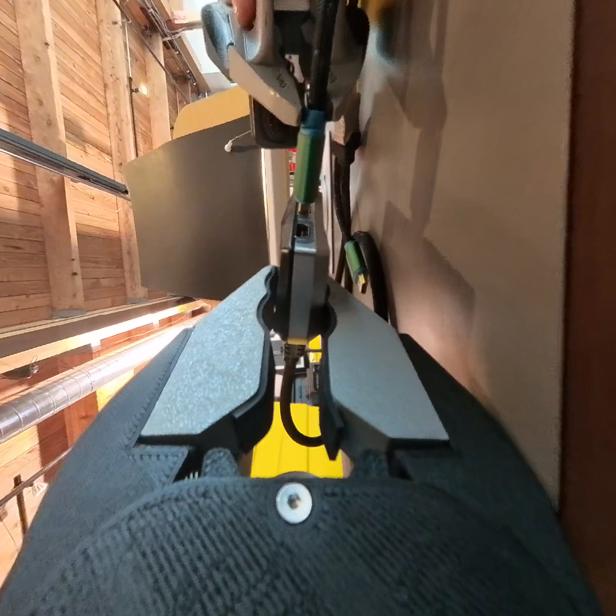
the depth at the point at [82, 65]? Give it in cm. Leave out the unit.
340.8
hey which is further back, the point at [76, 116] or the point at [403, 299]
point at [76, 116]
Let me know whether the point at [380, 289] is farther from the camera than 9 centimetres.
Yes
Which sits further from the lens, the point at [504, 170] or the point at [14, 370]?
point at [14, 370]
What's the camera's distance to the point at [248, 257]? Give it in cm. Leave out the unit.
47.7
